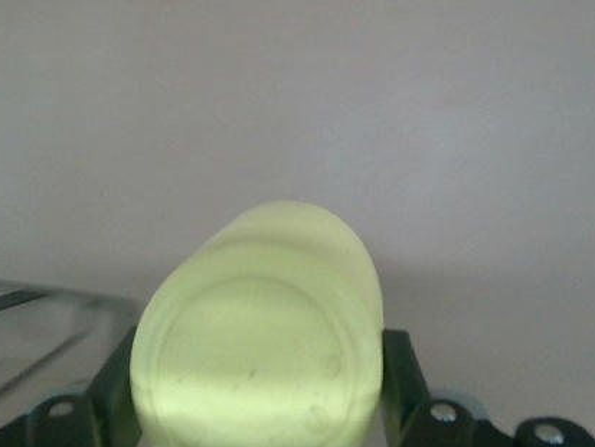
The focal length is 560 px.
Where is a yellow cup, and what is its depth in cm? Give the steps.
Pixel: (255, 365)
Edges: (133, 348), (381, 348)
Size in the image = 381 - 133 = 248 px
True size: about 5.5 cm
Distance from the camera = focal length * true size / size in the image = 560 * 5.5 / 248 = 12.4 cm
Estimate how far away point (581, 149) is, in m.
0.348
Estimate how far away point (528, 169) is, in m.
0.351
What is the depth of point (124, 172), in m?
0.378
